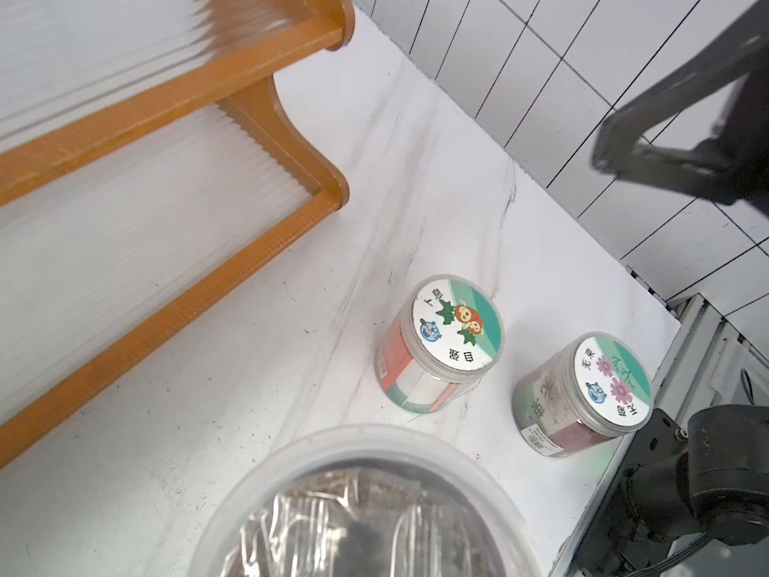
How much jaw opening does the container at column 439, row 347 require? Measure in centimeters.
About 7.5 centimeters.
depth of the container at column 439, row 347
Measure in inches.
About 13.4 inches.
